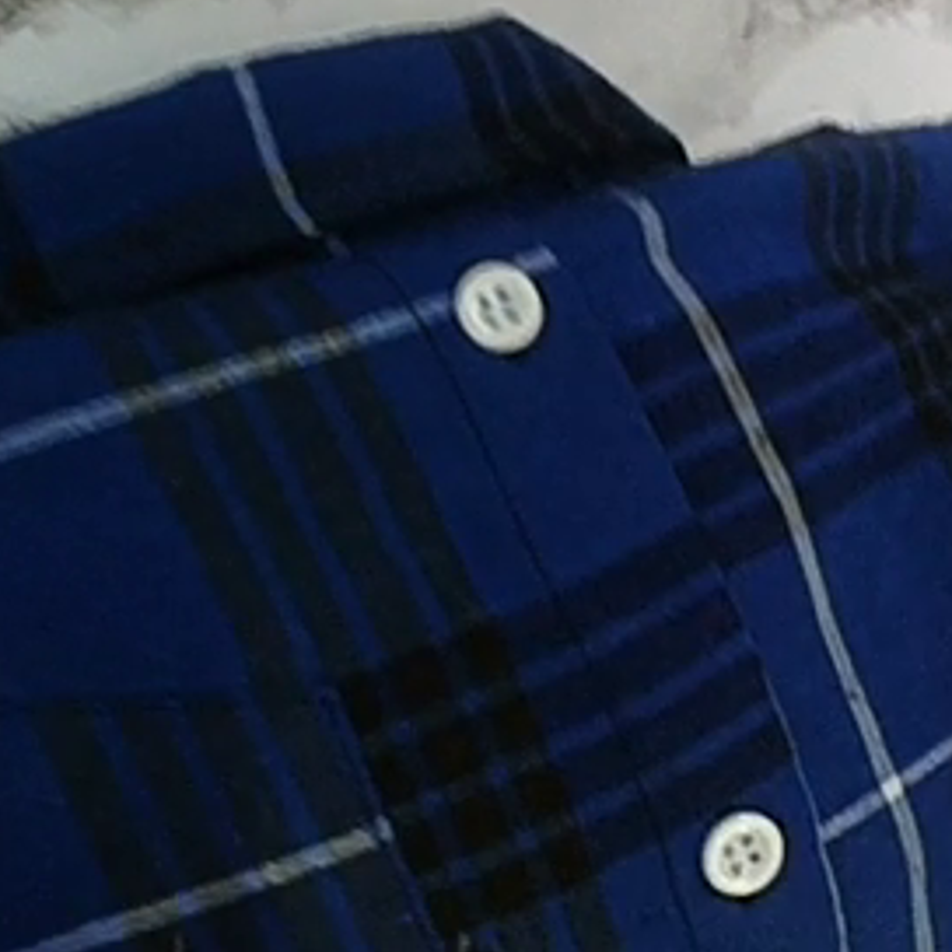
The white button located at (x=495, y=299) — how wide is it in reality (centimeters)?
1.3
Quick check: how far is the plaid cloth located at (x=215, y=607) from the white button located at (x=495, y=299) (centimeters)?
6.1
